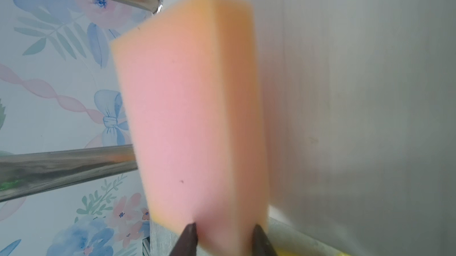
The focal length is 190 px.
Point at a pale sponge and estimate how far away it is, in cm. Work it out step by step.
Position in the image: (184, 59)
Edges: (179, 2), (203, 247)
Size in pixels = √((203 − 179)² + (247 − 2)²) = 246 px
True size ≈ 10.2 cm
Depth = focal length × true size ÷ size in pixels = 190 × 10.2 ÷ 246 = 7.9 cm
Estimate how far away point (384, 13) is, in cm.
6.5
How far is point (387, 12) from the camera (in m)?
0.064
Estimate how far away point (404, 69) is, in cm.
6.2
